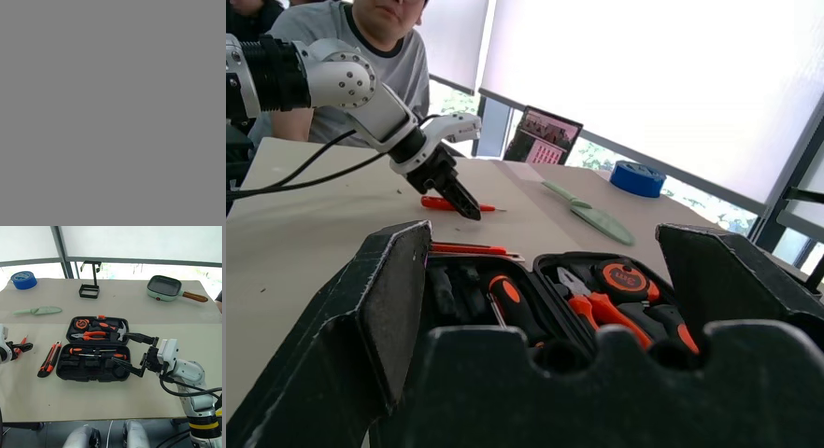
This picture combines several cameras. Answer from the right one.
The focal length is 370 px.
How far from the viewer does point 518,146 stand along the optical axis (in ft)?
4.20

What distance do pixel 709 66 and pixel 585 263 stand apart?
82.3 cm

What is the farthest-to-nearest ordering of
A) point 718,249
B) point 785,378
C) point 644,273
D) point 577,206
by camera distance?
1. point 577,206
2. point 644,273
3. point 718,249
4. point 785,378

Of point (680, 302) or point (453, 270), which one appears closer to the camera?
point (680, 302)

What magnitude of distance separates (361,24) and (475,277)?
0.79 meters

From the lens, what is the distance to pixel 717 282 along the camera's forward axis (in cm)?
7.5

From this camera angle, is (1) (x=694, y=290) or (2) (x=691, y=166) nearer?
(1) (x=694, y=290)

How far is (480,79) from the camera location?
1747 mm

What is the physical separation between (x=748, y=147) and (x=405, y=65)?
2.999ft

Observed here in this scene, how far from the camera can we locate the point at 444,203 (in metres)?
0.49

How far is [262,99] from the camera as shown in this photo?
1.015 feet

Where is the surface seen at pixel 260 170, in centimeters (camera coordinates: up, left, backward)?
(6.3, 33.0, -46.2)

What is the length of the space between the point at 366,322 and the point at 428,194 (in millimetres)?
483

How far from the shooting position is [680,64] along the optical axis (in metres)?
1.02

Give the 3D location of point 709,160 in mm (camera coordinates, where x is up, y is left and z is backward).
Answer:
(157, -484, -964)

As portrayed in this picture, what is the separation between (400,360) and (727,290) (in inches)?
2.54

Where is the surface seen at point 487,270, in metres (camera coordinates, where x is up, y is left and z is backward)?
(-0.047, 0.033, -0.352)

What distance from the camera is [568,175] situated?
80.3cm

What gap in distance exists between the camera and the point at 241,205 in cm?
38.0

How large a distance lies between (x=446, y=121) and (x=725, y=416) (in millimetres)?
441

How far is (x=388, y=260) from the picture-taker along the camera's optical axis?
0.226 ft

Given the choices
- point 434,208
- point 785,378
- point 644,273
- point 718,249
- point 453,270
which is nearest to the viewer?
point 785,378
